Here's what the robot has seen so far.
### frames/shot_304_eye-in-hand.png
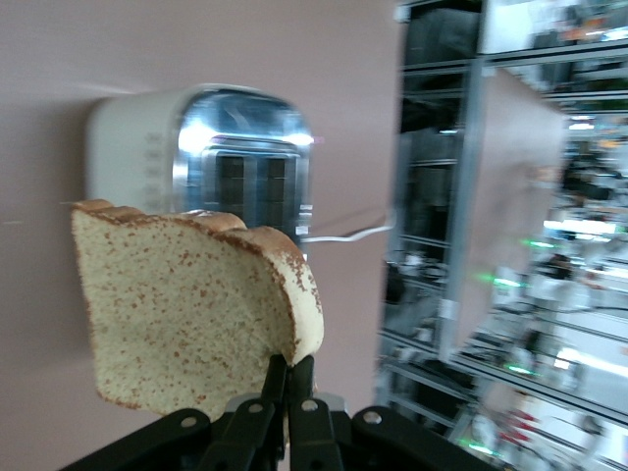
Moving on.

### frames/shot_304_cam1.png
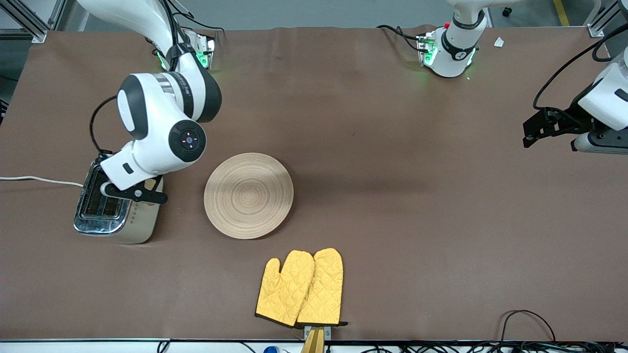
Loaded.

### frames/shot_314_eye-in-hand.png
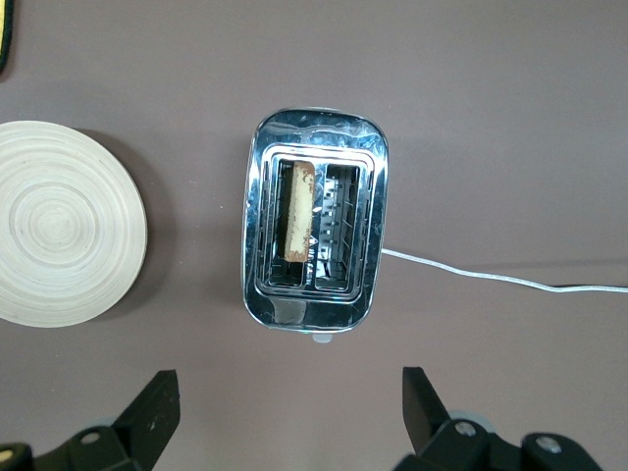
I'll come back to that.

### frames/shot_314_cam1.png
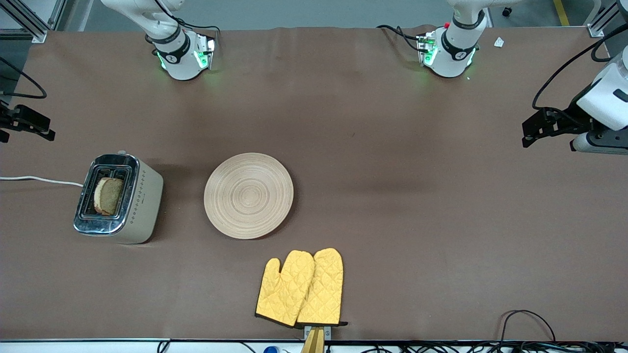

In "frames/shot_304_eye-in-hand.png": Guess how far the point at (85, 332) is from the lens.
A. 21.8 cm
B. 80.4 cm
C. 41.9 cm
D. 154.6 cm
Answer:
C. 41.9 cm
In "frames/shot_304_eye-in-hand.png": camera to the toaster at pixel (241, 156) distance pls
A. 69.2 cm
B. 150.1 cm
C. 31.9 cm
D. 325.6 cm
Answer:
C. 31.9 cm
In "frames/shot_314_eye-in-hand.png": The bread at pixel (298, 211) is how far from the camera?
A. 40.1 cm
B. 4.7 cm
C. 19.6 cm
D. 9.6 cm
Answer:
A. 40.1 cm
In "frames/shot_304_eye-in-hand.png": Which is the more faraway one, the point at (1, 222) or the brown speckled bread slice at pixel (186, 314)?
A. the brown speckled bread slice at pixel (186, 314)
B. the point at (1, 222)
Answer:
B. the point at (1, 222)
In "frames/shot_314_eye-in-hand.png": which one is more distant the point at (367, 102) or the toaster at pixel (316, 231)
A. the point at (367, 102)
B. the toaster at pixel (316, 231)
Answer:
A. the point at (367, 102)
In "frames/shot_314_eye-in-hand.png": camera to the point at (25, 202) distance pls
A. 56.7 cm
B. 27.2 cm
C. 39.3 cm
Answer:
A. 56.7 cm
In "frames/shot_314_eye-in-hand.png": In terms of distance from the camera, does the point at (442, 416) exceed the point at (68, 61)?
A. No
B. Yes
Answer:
A. No
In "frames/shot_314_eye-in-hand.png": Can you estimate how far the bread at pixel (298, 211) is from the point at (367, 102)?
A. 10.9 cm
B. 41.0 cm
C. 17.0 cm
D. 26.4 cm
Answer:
D. 26.4 cm
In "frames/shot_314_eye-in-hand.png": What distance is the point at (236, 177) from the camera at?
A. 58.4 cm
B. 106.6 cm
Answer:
A. 58.4 cm
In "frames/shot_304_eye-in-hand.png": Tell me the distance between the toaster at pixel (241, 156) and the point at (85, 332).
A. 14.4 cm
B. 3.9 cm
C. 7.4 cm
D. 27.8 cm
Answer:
D. 27.8 cm
